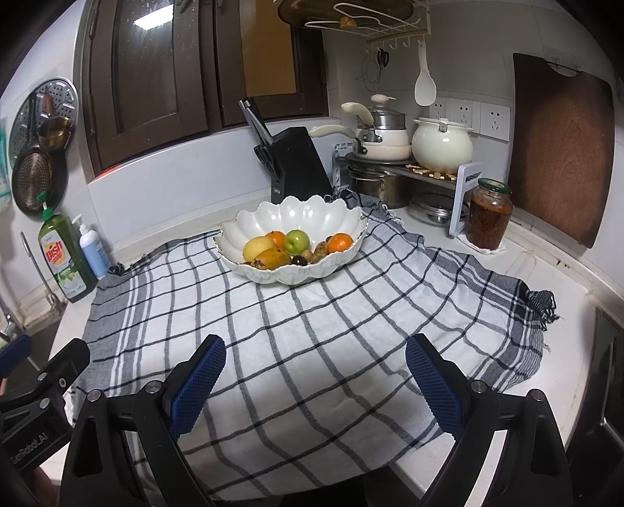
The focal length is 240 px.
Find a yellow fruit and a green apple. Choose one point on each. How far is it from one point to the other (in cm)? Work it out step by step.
Yellow fruit: at (261, 243), depth ≈ 40.6 cm
Green apple: at (295, 241), depth ≈ 43.3 cm
Gap in the image plane ≈ 5.8 cm
Depth gap = 43.3 - 40.6 = 2.7 cm
Straight-line distance = √(gap in the image plane² + depth gap²) = √(5.8² + 2.7²) = 6.4 cm
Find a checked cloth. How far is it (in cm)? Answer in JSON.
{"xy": [315, 400], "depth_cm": 23.4}
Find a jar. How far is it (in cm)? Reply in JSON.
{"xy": [490, 201], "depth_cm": 38.7}
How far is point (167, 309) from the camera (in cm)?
36.7
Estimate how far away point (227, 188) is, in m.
0.623
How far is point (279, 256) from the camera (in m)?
0.379
